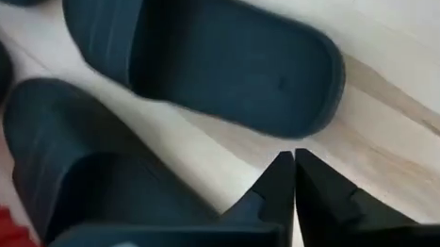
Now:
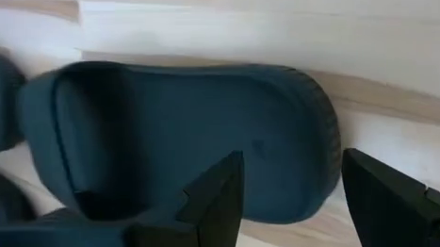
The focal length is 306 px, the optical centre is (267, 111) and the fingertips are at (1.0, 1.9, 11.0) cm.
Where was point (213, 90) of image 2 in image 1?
[266, 29]
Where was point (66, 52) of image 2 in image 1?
out of view
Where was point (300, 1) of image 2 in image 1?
out of view
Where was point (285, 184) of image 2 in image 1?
[294, 114]
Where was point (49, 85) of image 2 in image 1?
out of view
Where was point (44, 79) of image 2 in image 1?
out of view
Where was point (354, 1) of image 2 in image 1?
[386, 15]
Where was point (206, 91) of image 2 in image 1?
[260, 28]
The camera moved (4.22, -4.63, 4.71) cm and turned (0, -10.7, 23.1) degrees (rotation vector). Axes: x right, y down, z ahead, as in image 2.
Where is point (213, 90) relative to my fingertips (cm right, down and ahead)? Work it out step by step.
In image 1: (266, 29)
Lens distortion: small
With the camera's turn undone = (266, 29) rotated by (0, 10.7, -23.1) degrees = (290, 24)
Parallax in x = 290 − 213 = 77 px
Pixels from centre = 290 − 267 = 23 px
Depth = (focal length × move right − pixels from centre × move ahead) ÷ parallax = (306 × 4.22 − 23 × 4.71) ÷ 77 = (1291.32 − 108.33) ÷ 77 = 1182.99 ÷ 77 = 15.4 cm
Right of the camera = (x − centre x) × depth ÷ focal length = (213 − 267) × 15.4 ÷ 306 = -2.7 cm
Down from the camera = (y − centre y) × depth ÷ focal length = (90 − 111) × 15.4 ÷ 306 = -1.1 cm
Offset = (right, down, depth) − fingertips = (-2.7, -1.1, 15.4) − (1.0, 1.9, 11.0) = (-3.7, -3.0, 4.4) cm
Between the fingers? no
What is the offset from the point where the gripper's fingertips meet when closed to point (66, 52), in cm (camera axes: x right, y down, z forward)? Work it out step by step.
In image 1: out of view, so can't triangulate
Estimated depth ≈ 23.1 cm
Right of the camera ≈ -15.4 cm
Down from the camera ≈ -4.5 cm
Offset = (right, down, depth) − fingertips = (-15.4, -4.5, 23.1) − (1.0, 1.9, 11.0) = (-16.4, -6.4, 12.1) cm
Between the fingers? no
